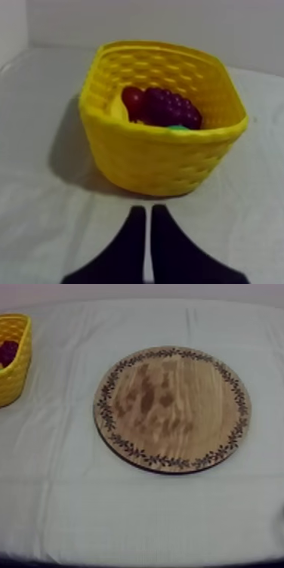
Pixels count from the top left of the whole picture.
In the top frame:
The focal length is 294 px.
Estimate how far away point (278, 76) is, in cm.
68.3
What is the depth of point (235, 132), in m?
0.297
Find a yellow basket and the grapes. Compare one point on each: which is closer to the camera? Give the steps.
Yellow basket: pixel (160, 160), depth ~ 30.7 cm
Grapes: pixel (171, 107), depth ~ 42.9 cm
Compare the depths: 30.7 < 42.9
Closer: yellow basket
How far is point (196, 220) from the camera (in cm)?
34.4
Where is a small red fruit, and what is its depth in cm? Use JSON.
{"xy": [132, 99], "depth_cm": 45.2}
